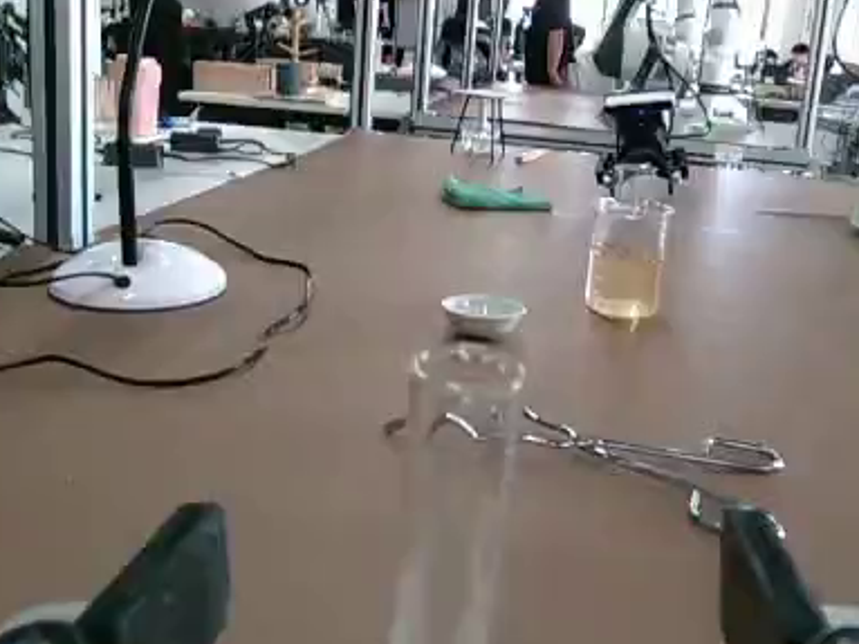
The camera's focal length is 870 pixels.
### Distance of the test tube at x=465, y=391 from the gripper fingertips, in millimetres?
About 26 mm.

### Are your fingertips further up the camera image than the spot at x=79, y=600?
Yes.

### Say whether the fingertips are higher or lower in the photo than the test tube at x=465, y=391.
Lower.

